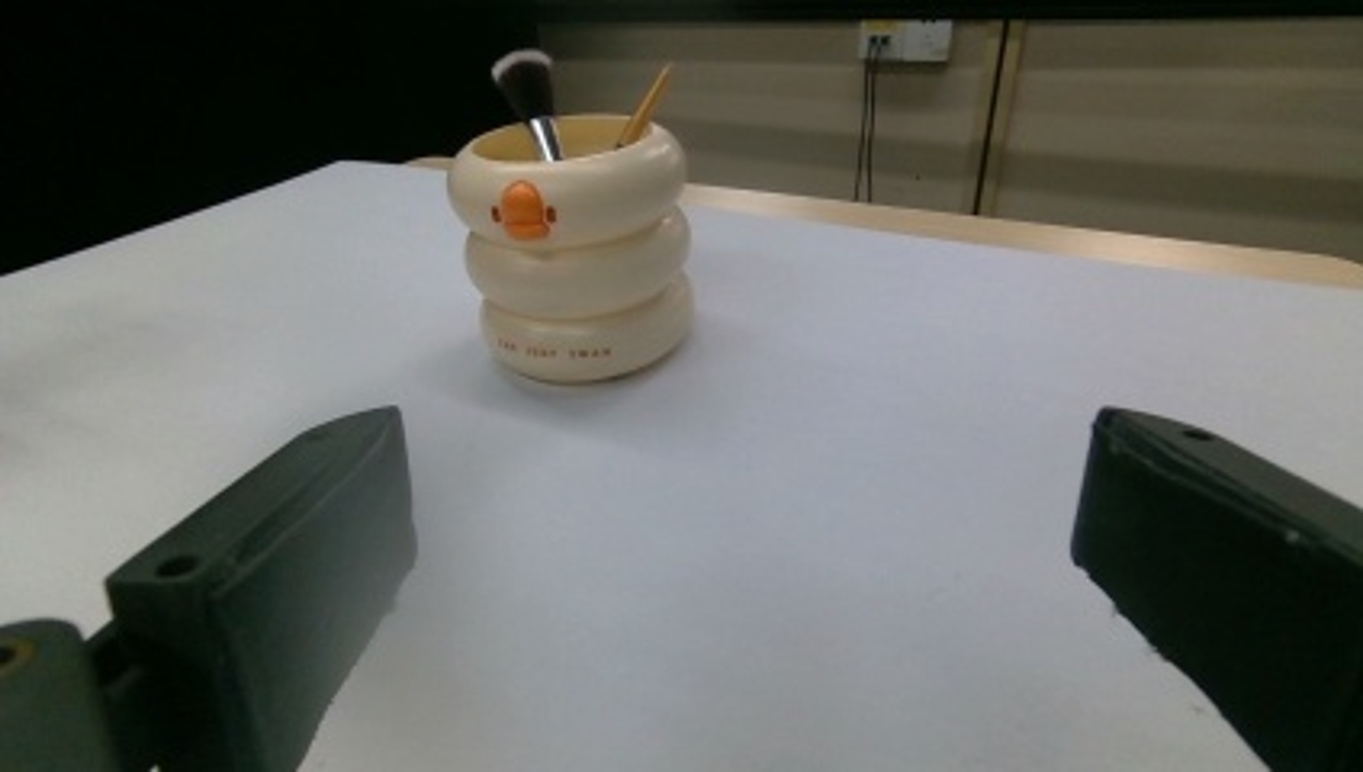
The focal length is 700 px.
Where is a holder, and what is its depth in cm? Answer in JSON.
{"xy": [573, 246], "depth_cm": 27.6}
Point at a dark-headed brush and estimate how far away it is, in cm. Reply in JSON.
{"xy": [522, 85], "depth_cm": 31.5}
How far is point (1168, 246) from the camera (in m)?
0.439
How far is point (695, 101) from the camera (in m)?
1.607
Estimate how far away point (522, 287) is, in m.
0.287
